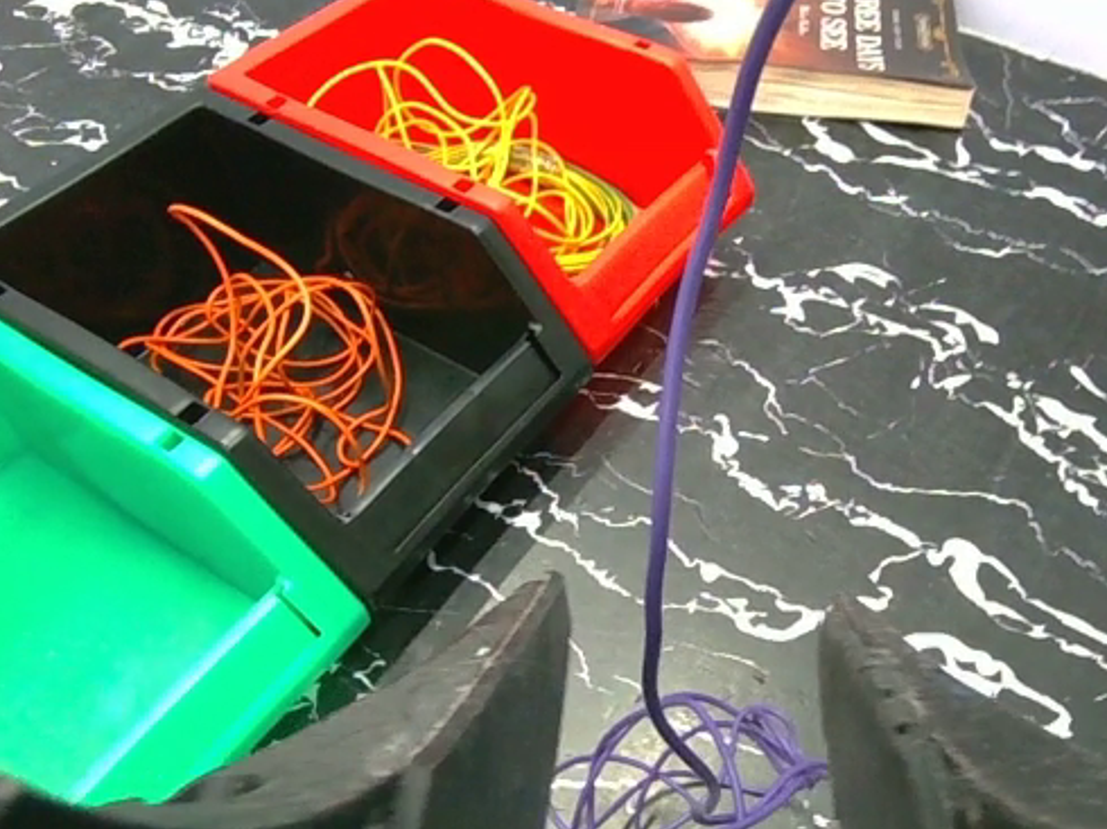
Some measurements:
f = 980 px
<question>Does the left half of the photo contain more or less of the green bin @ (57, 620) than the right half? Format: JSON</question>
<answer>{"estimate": "more"}</answer>
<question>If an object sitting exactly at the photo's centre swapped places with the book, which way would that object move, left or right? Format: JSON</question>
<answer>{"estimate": "right"}</answer>
